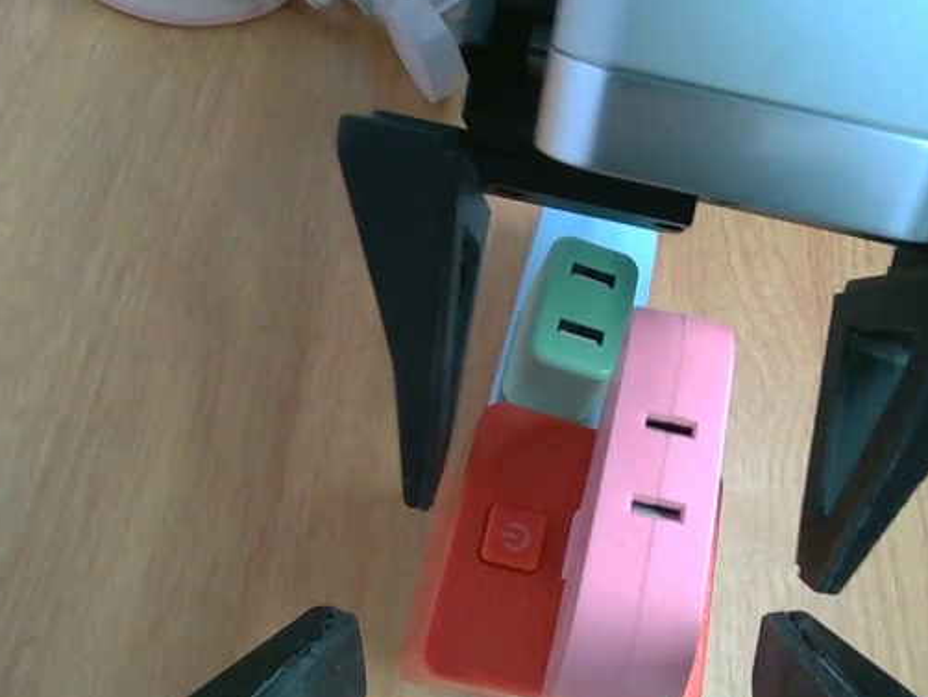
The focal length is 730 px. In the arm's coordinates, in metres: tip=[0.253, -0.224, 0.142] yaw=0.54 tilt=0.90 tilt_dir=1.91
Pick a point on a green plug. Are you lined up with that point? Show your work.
Green plug: at (572, 326)
Spot straight below the gripper: (559, 650)
Gap right in the image ≈ 0.017 m
Gap up in the image ≈ 0.085 m
Image right, in the arm's axes = (cos(yaw), sin(yaw)) = (cos(0.54), sin(0.54)) = (0.858, 0.514)
Image up, in the arm's axes = (-sin(yaw), cos(yaw)) = (-0.514, 0.858)
Move = gap right × image right + gap up × image up = 0.017 × (0.858, 0.514) + 0.085 × (-0.514, 0.858) = (-0.029, 0.082) m
Target = tip + move = (0.253, -0.224) + (-0.029, 0.082) = (0.224, -0.142) m
Length of the move = √((-0.029)² + 0.082²) = 0.087 m
Lined up (within 0.02 m)? 0.087 ≥ 0.02, so no
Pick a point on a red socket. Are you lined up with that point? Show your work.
Red socket: at (498, 568)
Spot straight below the gripper: (559, 650)
Gap right in the image ≈ -0.001 m
Gap up in the image ≈ 0.019 m
Image right, in the arm's axes = (cos(yaw), sin(yaw)) = (cos(0.54), sin(0.54)) = (0.858, 0.514)
Image up, in the arm's axes = (-sin(yaw), cos(yaw)) = (-0.514, 0.858)
Move = gap right × image right + gap up × image up = -0.001 × (0.858, 0.514) + 0.019 × (-0.514, 0.858) = (-0.011, 0.016) m
Target = tip + move = (0.253, -0.224) + (-0.011, 0.016) = (0.242, -0.208) m
Length of the move = √((-0.011)² + 0.016²) = 0.019 m
Lined up (within 0.02 m)? 0.019 < 0.02, so yes
